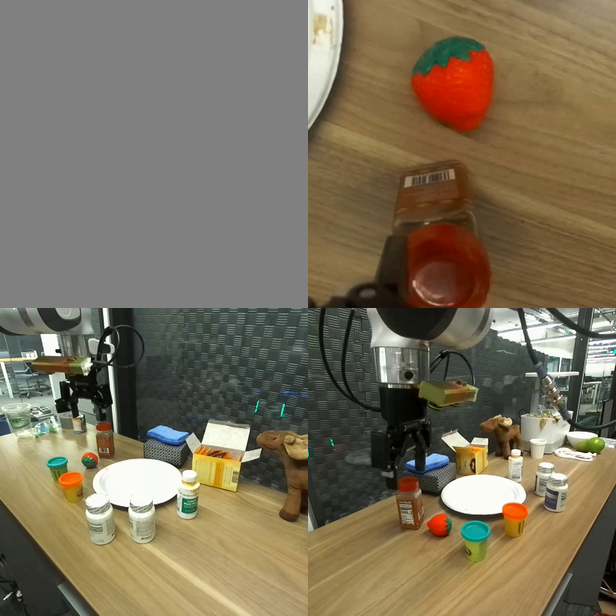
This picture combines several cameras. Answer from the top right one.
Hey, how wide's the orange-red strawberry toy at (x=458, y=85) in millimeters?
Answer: 44 mm.
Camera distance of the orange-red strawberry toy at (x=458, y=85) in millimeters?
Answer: 216 mm.
